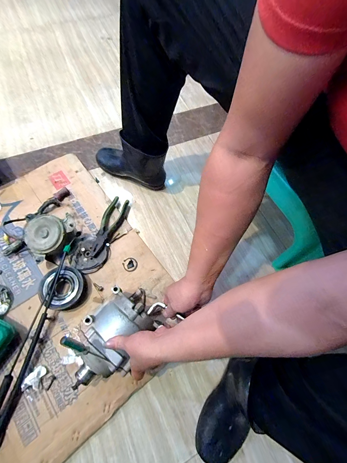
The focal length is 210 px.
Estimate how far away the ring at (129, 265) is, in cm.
58.8
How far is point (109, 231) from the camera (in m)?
0.61
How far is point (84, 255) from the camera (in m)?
0.59
